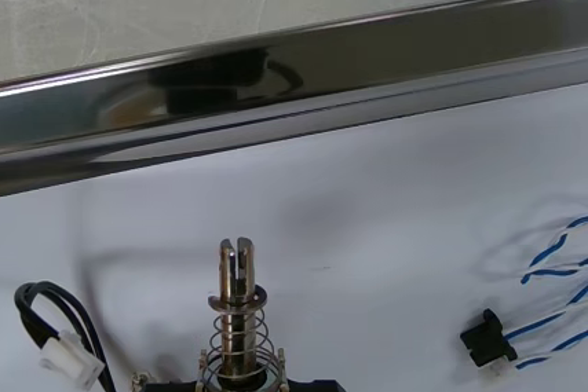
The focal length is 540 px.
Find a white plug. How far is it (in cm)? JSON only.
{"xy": [68, 354], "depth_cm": 12.8}
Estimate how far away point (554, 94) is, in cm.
12.7
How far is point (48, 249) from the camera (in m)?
0.123
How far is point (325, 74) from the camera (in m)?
0.091
